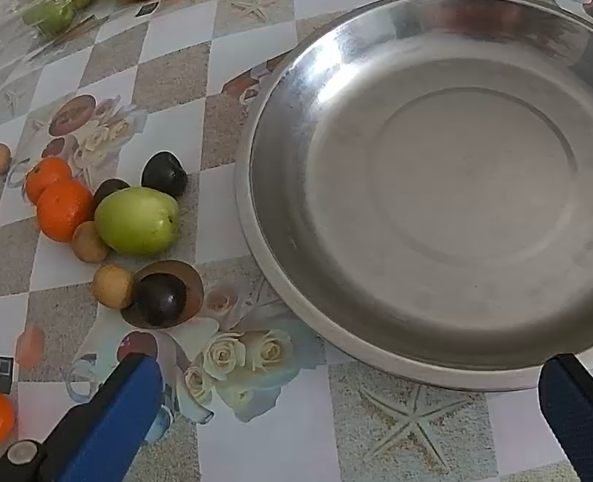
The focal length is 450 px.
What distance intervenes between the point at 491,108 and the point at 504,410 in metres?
0.17

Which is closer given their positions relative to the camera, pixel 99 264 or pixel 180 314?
pixel 180 314

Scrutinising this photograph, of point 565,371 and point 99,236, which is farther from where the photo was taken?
point 99,236

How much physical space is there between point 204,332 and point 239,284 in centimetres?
3.1

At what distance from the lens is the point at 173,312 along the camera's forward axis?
22.0cm

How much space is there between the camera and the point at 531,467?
152 millimetres

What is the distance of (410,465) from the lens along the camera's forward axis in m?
0.17

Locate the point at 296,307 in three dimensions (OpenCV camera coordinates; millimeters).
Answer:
(0, 27, 178)

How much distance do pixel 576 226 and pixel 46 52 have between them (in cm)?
51.6

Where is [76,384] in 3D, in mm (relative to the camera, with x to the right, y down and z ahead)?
(-128, 82, 225)

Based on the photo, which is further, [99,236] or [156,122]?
[156,122]

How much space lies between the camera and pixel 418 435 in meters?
0.17

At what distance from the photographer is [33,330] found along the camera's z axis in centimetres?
25.1

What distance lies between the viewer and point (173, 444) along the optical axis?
19.8 centimetres

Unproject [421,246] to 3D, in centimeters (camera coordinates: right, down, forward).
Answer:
(6.0, 0.3, 20.9)

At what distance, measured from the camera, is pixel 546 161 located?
0.688ft

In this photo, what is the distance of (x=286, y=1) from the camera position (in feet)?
1.06

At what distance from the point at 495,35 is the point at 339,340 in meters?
0.21

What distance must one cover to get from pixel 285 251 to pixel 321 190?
0.05 m

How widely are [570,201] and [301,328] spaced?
0.496ft

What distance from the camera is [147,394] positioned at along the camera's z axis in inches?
4.03

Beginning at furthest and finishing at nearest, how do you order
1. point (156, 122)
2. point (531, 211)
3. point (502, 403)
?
point (156, 122), point (531, 211), point (502, 403)

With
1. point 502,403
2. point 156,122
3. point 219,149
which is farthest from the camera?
point 156,122
